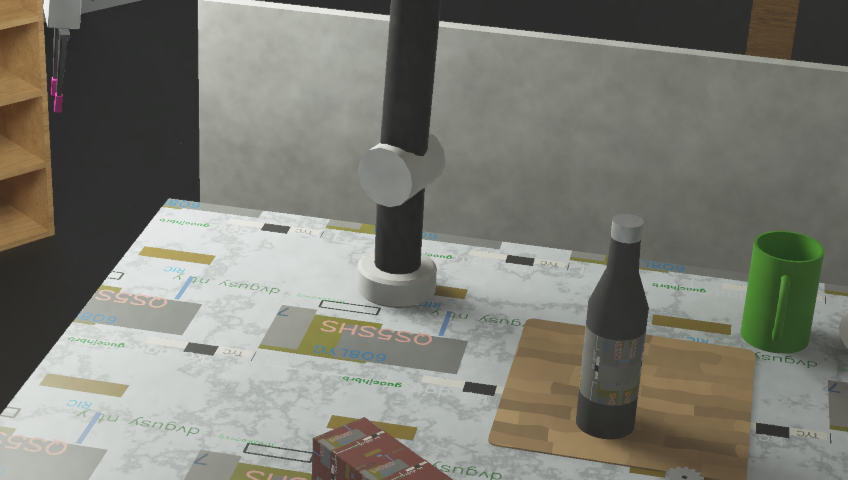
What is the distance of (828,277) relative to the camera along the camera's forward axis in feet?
7.37

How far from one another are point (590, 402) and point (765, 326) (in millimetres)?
284

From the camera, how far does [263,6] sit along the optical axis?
2232mm

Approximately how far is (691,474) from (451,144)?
735 mm

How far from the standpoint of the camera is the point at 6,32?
3370 millimetres

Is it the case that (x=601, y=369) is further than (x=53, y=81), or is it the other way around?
(x=53, y=81)

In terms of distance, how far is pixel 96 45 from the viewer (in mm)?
4447

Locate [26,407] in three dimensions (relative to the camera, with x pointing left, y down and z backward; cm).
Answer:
(40.2, 16.9, -173.9)

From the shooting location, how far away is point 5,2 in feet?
10.89

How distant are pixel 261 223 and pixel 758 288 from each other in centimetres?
62.5

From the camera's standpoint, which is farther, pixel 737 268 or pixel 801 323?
pixel 737 268

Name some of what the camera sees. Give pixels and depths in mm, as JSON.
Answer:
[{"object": "bottle", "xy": [614, 338], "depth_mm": 1684}]

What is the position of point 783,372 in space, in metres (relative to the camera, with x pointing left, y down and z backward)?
(-0.392, 0.144, -1.876)

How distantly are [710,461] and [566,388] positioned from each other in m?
0.18

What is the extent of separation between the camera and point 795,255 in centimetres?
193.6

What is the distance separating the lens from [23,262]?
3365mm

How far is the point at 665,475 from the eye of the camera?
166.0cm

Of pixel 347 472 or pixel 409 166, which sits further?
pixel 409 166
